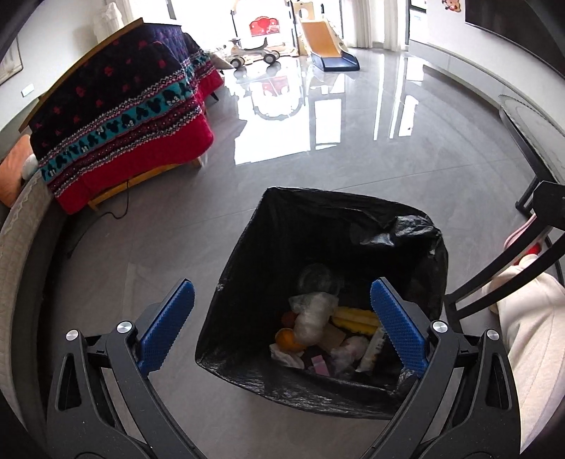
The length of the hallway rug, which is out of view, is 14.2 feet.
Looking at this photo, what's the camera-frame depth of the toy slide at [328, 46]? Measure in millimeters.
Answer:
1684
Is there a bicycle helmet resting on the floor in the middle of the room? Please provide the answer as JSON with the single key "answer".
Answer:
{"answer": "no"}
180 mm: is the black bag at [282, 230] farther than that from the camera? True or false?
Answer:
True.
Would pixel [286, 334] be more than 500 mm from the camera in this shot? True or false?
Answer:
False.
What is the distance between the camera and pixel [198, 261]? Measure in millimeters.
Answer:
594
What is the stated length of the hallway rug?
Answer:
The stated length of the hallway rug is 14.2 feet.
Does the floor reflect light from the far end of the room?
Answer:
Yes, it does.
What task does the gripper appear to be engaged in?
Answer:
Handling household rubbish
